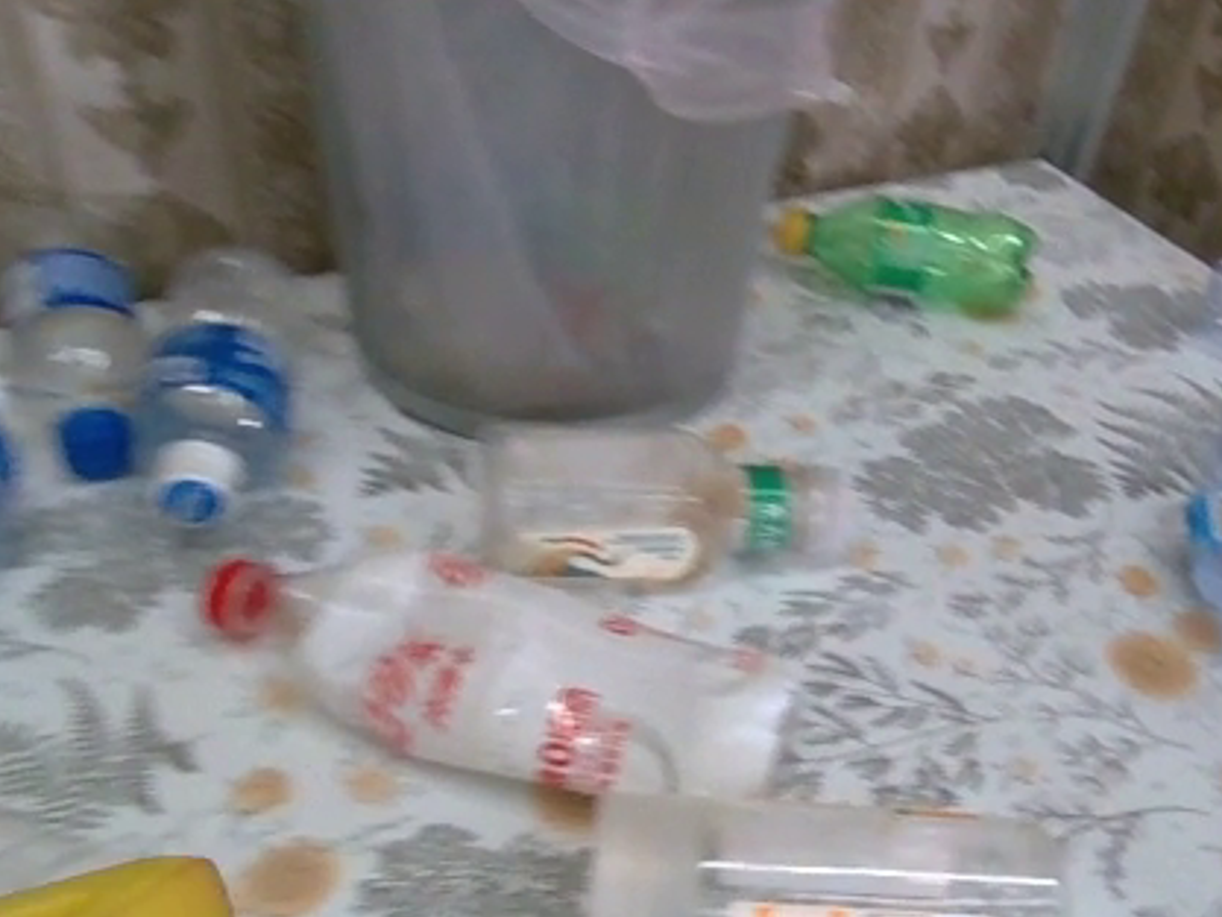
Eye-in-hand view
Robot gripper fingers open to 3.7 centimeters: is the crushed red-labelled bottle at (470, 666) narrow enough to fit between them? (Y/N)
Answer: N.
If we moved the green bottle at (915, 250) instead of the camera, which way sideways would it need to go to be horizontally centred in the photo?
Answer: Left.
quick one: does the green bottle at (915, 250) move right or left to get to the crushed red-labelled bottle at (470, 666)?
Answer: Left.
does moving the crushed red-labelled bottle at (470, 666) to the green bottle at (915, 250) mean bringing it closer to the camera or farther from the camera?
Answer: Farther.
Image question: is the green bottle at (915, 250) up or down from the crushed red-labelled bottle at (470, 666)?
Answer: Up.
